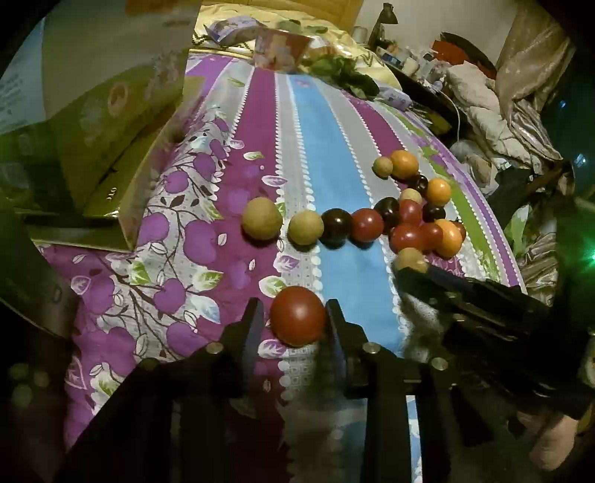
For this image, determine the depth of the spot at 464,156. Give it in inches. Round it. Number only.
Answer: 41
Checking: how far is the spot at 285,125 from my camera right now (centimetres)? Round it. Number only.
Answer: 24
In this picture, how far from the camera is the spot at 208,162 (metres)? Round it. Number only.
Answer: 0.15
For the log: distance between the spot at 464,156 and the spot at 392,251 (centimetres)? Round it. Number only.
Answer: 138
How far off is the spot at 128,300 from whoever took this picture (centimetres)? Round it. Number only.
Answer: 9
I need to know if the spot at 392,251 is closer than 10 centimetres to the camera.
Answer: No
